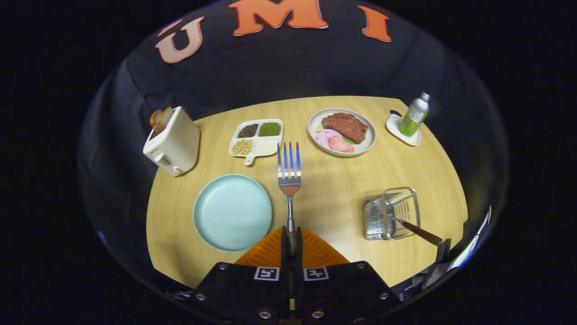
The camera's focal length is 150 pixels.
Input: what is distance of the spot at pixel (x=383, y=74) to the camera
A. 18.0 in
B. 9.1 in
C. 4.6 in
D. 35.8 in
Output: A.
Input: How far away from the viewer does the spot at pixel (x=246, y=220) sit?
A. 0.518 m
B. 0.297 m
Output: B.
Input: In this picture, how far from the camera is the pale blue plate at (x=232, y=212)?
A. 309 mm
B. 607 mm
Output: A.
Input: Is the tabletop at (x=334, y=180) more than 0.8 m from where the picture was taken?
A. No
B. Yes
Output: A.
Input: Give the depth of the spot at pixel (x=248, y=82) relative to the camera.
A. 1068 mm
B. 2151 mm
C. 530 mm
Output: C.
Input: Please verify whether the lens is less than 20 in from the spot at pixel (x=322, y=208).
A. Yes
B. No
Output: A.
